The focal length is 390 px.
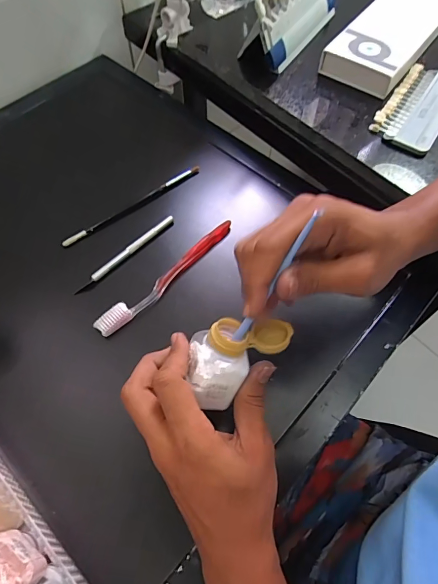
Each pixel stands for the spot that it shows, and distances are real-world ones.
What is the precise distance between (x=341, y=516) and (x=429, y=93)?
1.597ft

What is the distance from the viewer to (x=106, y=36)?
597 millimetres

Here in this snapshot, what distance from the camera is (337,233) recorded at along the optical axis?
0.26m

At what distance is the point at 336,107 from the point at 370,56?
7.3 centimetres

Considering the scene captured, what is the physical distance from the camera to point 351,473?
0.44 metres

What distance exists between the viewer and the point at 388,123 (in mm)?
424

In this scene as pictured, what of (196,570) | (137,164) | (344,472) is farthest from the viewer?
(137,164)

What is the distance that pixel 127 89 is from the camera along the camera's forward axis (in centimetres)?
54.3

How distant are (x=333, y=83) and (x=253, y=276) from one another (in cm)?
35.4

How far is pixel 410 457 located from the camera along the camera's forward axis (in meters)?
0.47

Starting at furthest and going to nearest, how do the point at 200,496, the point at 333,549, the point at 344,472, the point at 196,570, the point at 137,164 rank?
the point at 137,164
the point at 344,472
the point at 333,549
the point at 196,570
the point at 200,496

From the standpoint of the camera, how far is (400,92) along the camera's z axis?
445 mm

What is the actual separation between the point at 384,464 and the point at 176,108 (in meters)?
0.54

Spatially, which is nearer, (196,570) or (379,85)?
(196,570)

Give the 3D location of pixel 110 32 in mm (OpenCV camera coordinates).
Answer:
(-164, -391, 598)

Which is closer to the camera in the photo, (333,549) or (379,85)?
(333,549)

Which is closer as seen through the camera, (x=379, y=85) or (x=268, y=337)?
(x=268, y=337)

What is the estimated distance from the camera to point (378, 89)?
1.502 ft

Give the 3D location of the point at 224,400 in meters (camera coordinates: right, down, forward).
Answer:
(0.004, 0.083, 0.293)

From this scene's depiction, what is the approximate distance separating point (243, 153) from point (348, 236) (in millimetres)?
297

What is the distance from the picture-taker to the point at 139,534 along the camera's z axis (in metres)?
0.42

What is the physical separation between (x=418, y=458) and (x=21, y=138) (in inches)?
25.37

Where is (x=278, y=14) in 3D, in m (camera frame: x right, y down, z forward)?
(0.069, -0.320, 0.455)
